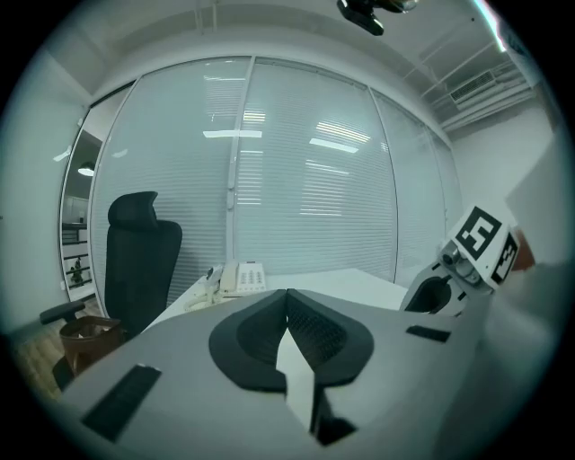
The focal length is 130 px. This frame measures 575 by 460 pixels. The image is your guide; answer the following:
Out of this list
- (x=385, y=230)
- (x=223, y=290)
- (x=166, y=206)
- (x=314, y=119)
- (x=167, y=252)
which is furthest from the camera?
(x=385, y=230)

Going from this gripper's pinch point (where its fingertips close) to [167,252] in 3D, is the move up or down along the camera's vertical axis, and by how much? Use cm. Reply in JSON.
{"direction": "down", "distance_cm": 4.0}

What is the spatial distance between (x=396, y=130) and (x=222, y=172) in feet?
5.106

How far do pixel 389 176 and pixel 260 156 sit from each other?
930mm

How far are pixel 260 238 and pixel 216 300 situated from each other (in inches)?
13.83

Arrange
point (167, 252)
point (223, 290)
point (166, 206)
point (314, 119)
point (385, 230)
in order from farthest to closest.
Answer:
point (385, 230) → point (314, 119) → point (166, 206) → point (167, 252) → point (223, 290)

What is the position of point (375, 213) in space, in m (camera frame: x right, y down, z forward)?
(0.586, -0.097, 0.804)

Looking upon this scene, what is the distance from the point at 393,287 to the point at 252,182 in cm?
78.5

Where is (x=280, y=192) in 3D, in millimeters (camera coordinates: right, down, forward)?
(-35, -180, 674)

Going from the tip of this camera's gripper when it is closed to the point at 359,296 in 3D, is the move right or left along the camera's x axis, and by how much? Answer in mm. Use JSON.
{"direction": "right", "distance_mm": 247}

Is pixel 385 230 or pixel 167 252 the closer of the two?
pixel 167 252

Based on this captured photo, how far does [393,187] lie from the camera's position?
2.805 feet

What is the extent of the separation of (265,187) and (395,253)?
40.10 inches

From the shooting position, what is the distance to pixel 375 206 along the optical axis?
0.805 meters

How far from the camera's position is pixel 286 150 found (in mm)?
684

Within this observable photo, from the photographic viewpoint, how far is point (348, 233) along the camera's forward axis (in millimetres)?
752

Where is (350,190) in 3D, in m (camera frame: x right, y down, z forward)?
(0.384, -0.231, 0.764)

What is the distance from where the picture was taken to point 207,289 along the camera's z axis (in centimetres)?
38.3

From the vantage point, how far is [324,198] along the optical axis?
0.724 metres

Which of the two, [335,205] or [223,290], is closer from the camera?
[223,290]

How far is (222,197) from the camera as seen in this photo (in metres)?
0.623

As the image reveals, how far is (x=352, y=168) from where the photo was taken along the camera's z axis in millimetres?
772

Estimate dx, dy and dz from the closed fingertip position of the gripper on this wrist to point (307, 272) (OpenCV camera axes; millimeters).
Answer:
(99, 184, 584)

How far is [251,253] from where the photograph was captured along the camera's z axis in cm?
63.9

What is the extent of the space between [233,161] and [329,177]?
1.741 ft

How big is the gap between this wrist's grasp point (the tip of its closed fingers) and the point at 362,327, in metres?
0.067

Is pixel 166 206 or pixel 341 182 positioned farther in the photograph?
pixel 341 182
